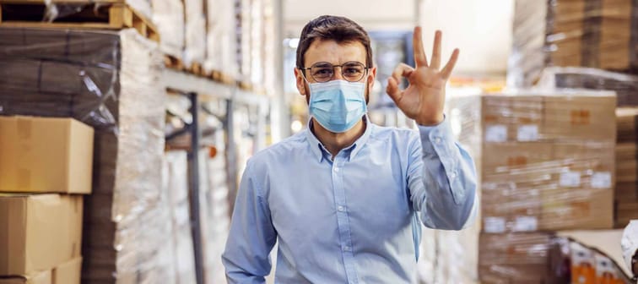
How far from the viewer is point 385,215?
1.77 m

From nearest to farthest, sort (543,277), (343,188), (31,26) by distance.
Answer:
(343,188)
(31,26)
(543,277)

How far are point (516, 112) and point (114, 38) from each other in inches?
100

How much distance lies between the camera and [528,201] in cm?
408

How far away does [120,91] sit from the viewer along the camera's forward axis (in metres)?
2.94

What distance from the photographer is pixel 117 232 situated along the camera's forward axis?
2979 millimetres

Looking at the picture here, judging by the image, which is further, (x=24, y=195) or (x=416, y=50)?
(x=24, y=195)

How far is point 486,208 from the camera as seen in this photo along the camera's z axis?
4086 mm

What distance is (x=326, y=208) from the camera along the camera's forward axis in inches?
70.8

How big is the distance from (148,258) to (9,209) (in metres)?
1.20

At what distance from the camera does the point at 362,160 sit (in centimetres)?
184

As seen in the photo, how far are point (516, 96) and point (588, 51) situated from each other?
116 centimetres

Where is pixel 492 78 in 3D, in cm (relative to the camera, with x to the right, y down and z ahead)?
(430, -158, 1509)

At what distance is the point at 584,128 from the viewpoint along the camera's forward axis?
403 cm

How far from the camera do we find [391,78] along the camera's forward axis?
1.55 metres

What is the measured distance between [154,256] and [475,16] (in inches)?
485

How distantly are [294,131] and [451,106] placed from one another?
280 inches

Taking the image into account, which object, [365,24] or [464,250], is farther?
[365,24]

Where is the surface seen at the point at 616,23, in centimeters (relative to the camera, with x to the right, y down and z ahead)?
(226, -90, 462)

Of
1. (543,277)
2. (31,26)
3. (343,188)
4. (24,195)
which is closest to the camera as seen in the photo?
(343,188)

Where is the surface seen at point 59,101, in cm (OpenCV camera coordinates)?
(-124, -20, 291)

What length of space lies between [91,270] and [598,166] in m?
3.20

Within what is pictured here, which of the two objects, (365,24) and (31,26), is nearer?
(31,26)
